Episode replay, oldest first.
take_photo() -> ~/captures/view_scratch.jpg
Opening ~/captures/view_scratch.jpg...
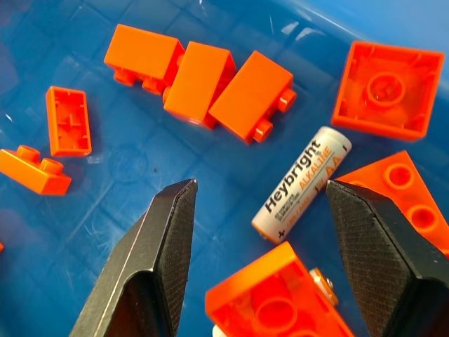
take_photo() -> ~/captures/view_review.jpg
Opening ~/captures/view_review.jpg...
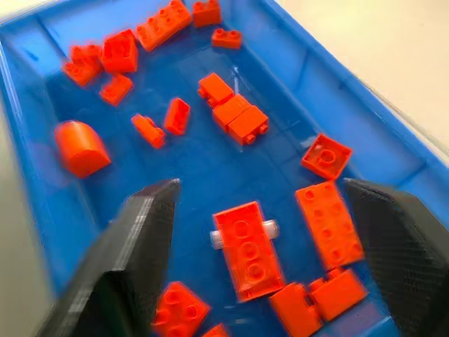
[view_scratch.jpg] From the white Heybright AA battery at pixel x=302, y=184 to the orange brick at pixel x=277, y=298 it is 47 mm.
